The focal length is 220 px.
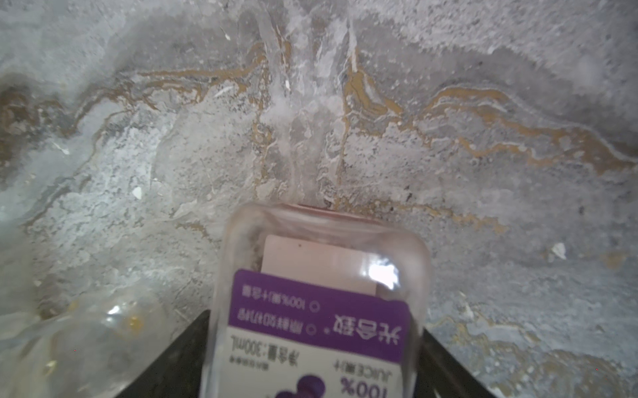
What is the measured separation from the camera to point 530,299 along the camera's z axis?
97mm

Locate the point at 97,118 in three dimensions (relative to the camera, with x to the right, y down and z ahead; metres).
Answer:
(-0.107, -0.038, 0.117)

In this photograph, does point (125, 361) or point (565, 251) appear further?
point (125, 361)

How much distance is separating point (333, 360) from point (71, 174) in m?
0.15

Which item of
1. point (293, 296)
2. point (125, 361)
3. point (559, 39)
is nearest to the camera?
point (293, 296)

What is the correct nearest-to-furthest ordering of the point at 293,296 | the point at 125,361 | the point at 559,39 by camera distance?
the point at 293,296 < the point at 559,39 < the point at 125,361

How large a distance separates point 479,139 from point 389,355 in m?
0.09

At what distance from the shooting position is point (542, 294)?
9.6 cm

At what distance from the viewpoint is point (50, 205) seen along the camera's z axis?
0.397ft

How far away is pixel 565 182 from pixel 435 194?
53mm

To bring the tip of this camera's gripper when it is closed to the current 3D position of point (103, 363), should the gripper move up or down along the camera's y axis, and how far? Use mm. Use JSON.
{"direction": "down", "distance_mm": 35}

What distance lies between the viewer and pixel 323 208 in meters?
0.10

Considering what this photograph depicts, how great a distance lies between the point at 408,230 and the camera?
3.97 inches

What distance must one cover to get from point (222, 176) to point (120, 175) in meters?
0.06

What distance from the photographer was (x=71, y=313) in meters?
0.12

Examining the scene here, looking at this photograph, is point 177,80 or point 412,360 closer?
point 412,360

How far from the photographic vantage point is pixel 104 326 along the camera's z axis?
0.12 metres

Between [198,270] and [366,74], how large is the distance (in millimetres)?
120

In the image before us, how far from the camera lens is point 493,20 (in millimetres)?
96

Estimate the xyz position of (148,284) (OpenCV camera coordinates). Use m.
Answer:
(-0.080, 0.044, 0.116)

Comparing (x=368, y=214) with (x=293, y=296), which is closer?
(x=293, y=296)

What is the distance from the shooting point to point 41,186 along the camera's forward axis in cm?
12.1

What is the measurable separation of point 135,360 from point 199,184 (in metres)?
0.09

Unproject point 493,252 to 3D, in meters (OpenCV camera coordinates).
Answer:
(0.084, 0.024, 0.098)

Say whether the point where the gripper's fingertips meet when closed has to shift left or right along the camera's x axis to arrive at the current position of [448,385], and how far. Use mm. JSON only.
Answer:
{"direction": "right", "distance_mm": 40}

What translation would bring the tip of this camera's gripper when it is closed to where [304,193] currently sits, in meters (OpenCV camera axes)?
(0.002, -0.051, 0.012)

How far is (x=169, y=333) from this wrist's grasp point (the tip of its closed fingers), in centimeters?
7.3
